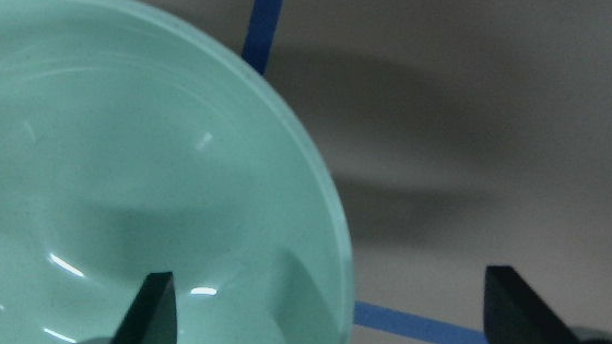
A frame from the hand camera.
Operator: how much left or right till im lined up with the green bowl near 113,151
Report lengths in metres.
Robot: left by 0.074
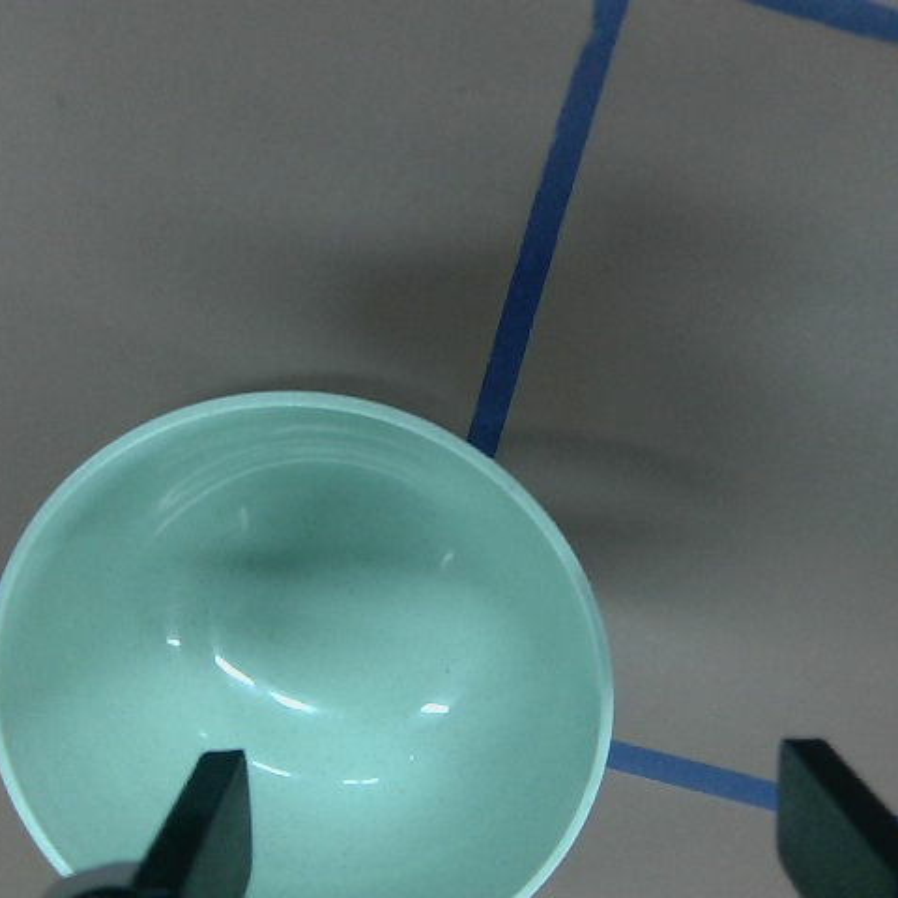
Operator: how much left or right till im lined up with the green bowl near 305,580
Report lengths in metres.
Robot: left by 0.053
